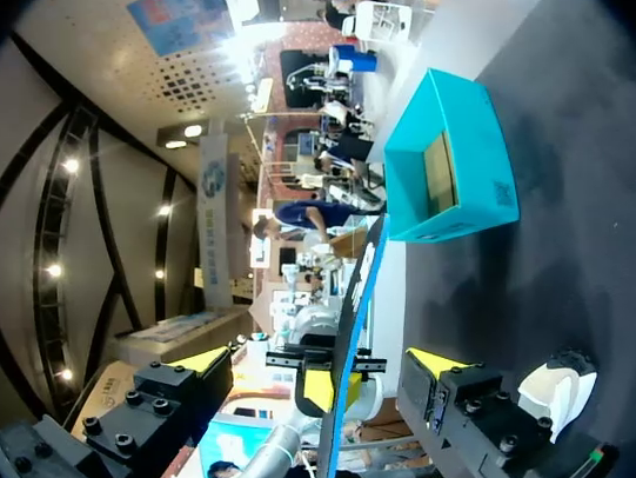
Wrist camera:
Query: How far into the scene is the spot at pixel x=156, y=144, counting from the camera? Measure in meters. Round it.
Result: It's 5.8 meters away.
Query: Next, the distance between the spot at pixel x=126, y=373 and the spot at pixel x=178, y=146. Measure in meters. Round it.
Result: Somewhere around 6.0 meters.
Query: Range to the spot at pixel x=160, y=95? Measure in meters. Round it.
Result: It's 4.6 meters away.
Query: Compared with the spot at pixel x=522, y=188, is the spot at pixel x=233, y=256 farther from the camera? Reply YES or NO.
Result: YES
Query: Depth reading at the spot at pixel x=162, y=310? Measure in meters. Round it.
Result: About 5.7 meters from the camera.
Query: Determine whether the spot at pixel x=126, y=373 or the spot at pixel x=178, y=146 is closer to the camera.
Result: The spot at pixel x=126, y=373 is closer to the camera.
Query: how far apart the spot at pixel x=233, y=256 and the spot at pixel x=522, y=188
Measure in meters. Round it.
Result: roughly 7.1 meters
